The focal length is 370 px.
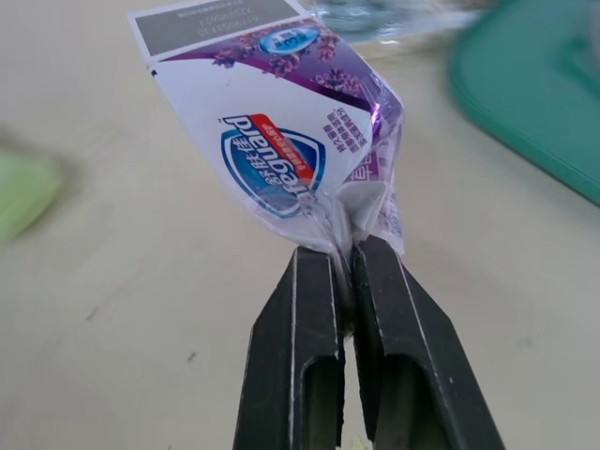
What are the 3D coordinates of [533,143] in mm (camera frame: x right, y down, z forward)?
(132, -45, 207)

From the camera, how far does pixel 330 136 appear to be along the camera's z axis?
112 millimetres

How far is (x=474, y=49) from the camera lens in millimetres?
241

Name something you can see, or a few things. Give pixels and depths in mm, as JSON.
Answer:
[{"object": "crumpled purple-and-white pack", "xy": [300, 150], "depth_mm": 111}]

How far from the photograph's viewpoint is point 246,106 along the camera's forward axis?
11.7cm

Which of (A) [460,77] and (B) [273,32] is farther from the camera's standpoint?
(A) [460,77]

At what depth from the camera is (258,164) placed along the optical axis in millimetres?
109

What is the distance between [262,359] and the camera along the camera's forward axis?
0.061m

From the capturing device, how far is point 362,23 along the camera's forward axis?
234 mm

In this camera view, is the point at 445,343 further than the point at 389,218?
No

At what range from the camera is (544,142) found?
212mm

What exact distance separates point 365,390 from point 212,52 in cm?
11.5

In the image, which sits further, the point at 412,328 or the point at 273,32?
the point at 273,32

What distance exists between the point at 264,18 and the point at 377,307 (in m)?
0.120

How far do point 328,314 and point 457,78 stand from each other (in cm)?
22.0

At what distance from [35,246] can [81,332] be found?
57 mm

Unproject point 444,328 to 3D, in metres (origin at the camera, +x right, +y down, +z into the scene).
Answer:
(0.025, 0.018, 0.064)

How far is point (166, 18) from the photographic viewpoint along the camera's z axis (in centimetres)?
13.1
